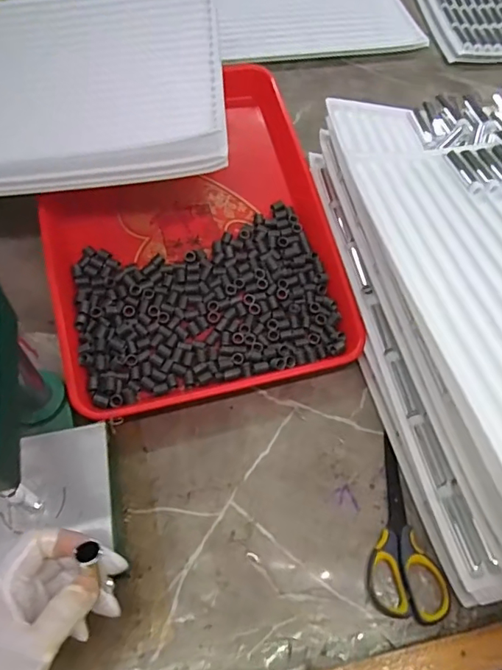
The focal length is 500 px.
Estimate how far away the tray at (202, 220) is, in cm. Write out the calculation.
Edges: (229, 65), (303, 376)
Actual span: about 35.6 cm
Apparent span = sqrt((303 - 229)^2 + (376 - 65)^2) = 320 px
Distance = focal length * actual span / apparent span = 500 * 35.6 / 320 = 55.6 cm
